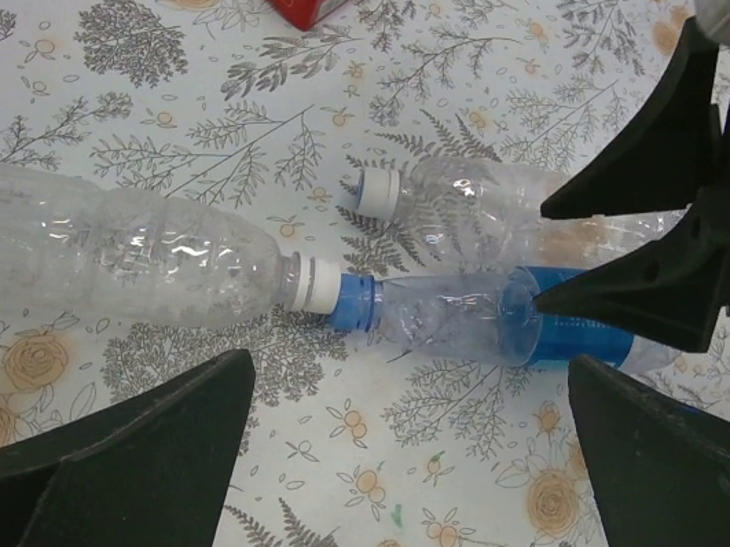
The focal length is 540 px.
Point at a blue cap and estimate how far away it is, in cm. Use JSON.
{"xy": [359, 305], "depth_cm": 29.5}
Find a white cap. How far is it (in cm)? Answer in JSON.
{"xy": [380, 184], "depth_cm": 31.9}
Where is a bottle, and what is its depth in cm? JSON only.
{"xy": [142, 254], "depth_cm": 25.0}
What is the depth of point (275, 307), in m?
0.315
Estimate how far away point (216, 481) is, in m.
0.126
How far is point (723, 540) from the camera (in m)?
0.075
